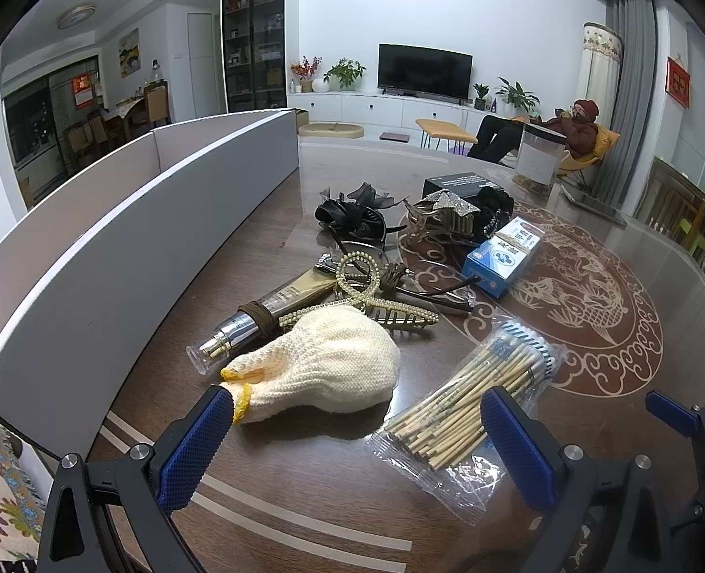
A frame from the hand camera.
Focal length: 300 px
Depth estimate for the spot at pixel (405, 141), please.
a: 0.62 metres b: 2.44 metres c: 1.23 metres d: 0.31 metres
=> b
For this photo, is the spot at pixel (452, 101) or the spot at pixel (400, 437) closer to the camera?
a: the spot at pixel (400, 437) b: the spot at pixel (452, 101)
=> a
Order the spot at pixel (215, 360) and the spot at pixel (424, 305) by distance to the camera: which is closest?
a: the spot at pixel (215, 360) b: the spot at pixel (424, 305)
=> a
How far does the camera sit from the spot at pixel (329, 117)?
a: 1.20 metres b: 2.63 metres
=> b
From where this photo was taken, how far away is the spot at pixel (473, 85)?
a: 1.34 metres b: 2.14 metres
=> b
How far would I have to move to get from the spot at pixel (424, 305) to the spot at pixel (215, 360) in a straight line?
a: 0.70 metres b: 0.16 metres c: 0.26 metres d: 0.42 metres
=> b
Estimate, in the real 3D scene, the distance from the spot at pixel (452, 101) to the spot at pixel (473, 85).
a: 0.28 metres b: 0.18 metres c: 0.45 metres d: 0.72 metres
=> a
